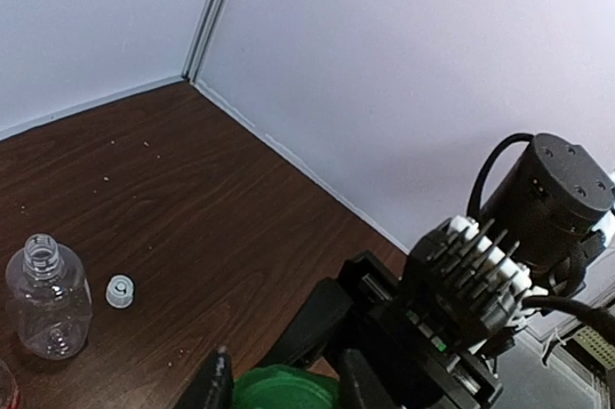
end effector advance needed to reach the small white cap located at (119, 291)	0.243 m.
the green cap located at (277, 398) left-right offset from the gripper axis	Left 0.002 m.
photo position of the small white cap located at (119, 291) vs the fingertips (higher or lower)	Higher.
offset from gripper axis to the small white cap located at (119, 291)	Left 0.190 m, down 0.208 m.
